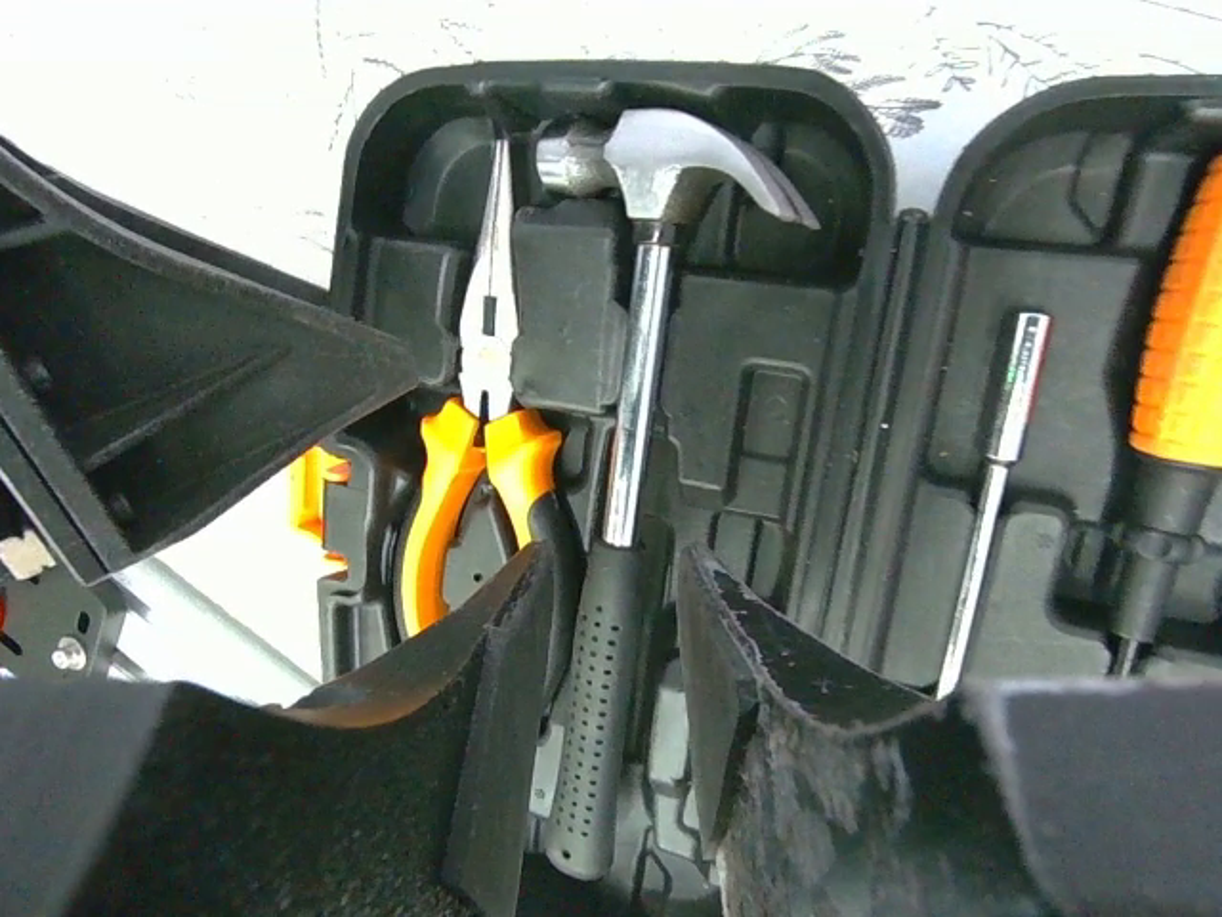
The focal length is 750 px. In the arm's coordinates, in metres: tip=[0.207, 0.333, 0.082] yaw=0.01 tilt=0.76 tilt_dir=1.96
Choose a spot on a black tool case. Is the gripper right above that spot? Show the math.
Black tool case: at (837, 352)
Spot straight below the gripper: (681, 505)
Error right in the picture ~ 0.038 m
Error up in the picture ~ 0.040 m
Picture right, in the arm's axes = (cos(yaw), sin(yaw)) = (cos(0.01), sin(0.01)) = (1.000, 0.010)
Picture up, in the arm's axes = (-sin(yaw), cos(yaw)) = (-0.010, 1.000)
Move = error right * picture right + error up * picture up = 0.038 * (1.000, 0.010) + 0.040 * (-0.010, 1.000) = (0.038, 0.040) m
Goal = tip + move = (0.207, 0.333) + (0.038, 0.040) = (0.245, 0.373) m
Distance to move = sqrt(0.038**2 + 0.040**2) = 0.055 m
Lined up (within 0.02 m)? 0.055 >= 0.02, so no
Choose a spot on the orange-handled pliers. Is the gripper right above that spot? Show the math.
Orange-handled pliers: at (520, 447)
Spot straight below the gripper: (681, 505)
Error right in the picture ~ -0.045 m
Error up in the picture ~ 0.013 m
Picture right, in the arm's axes = (cos(yaw), sin(yaw)) = (cos(0.01), sin(0.01)) = (1.000, 0.010)
Picture up, in the arm's axes = (-sin(yaw), cos(yaw)) = (-0.010, 1.000)
Move = error right * picture right + error up * picture up = -0.045 * (1.000, 0.010) + 0.013 * (-0.010, 1.000) = (-0.045, 0.013) m
Goal = tip + move = (0.207, 0.333) + (-0.045, 0.013) = (0.162, 0.346) m
Distance to move = sqrt((-0.045)**2 + 0.013**2) = 0.047 m
Lined up (within 0.02 m)? 0.047 >= 0.02, so no
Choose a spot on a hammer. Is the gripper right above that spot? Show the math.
Hammer: at (663, 157)
Spot straight below the gripper: (681, 505)
Error right in the picture ~ -0.001 m
Error up in the picture ~ 0.083 m
Picture right, in the arm's axes = (cos(yaw), sin(yaw)) = (cos(0.01), sin(0.01)) = (1.000, 0.010)
Picture up, in the arm's axes = (-sin(yaw), cos(yaw)) = (-0.010, 1.000)
Move = error right * picture right + error up * picture up = -0.001 * (1.000, 0.010) + 0.083 * (-0.010, 1.000) = (-0.002, 0.083) m
Goal = tip + move = (0.207, 0.333) + (-0.002, 0.083) = (0.205, 0.416) m
Distance to move = sqrt((-0.002)**2 + 0.083**2) = 0.083 m
Lined up (within 0.02 m)? 0.083 >= 0.02, so no
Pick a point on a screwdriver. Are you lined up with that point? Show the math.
Screwdriver: at (1177, 405)
Spot straight below the gripper: (681, 505)
Error right in the picture ~ 0.105 m
Error up in the picture ~ 0.030 m
Picture right, in the arm's axes = (cos(yaw), sin(yaw)) = (cos(0.01), sin(0.01)) = (1.000, 0.010)
Picture up, in the arm's axes = (-sin(yaw), cos(yaw)) = (-0.010, 1.000)
Move = error right * picture right + error up * picture up = 0.105 * (1.000, 0.010) + 0.030 * (-0.010, 1.000) = (0.105, 0.031) m
Goal = tip + move = (0.207, 0.333) + (0.105, 0.031) = (0.312, 0.364) m
Distance to move = sqrt(0.105**2 + 0.031**2) = 0.109 m
Lined up (within 0.02 m)? 0.109 >= 0.02, so no
